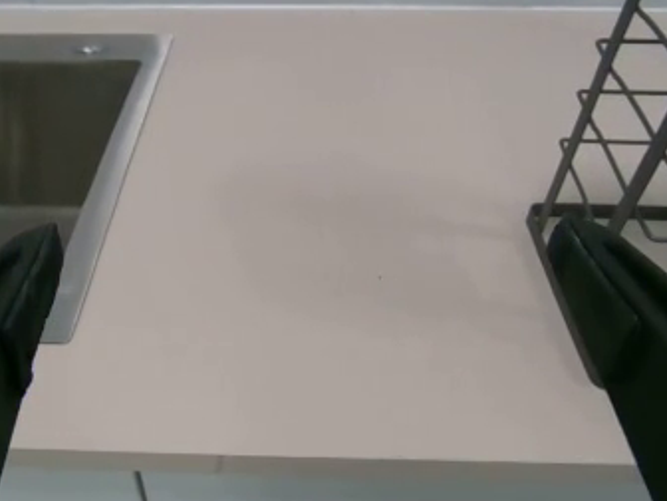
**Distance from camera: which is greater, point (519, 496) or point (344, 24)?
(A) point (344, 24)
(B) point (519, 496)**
A

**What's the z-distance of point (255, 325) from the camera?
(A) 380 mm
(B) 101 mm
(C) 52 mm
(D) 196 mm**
A

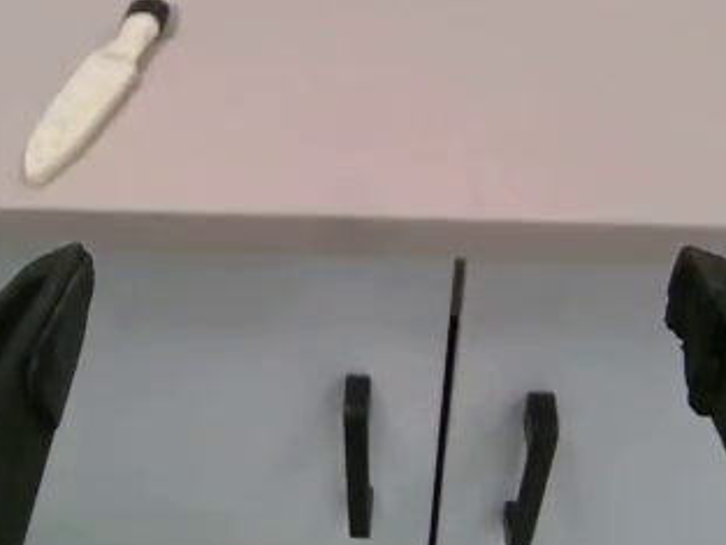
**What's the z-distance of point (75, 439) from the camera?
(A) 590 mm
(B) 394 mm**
B

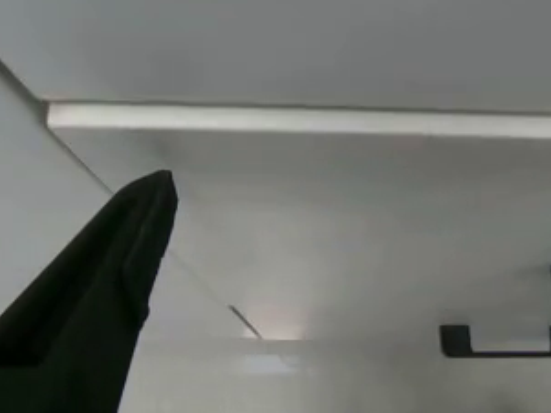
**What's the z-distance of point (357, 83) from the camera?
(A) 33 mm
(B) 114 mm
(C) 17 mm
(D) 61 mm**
B

